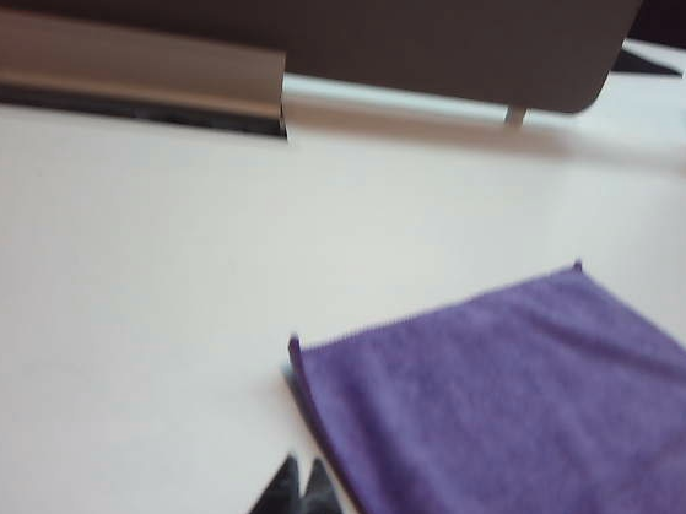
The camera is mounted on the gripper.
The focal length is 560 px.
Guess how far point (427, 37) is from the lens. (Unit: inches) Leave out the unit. 25.6
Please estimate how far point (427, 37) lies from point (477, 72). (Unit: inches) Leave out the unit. 3.3
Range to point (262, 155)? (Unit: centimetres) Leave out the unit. 53.3
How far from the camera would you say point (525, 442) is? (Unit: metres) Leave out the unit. 0.293
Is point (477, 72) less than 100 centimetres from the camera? Yes
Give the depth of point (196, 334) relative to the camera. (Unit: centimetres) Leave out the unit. 32.8
